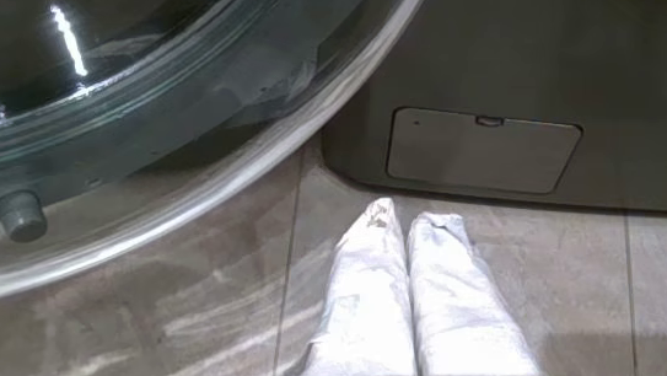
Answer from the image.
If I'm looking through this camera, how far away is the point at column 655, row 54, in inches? 24 inches
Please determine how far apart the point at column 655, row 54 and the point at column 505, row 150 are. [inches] 6 inches
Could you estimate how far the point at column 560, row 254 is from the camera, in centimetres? 78 centimetres
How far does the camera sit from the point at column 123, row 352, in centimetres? 72 centimetres
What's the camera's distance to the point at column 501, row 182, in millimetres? 759 millimetres
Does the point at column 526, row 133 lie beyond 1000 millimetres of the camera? no
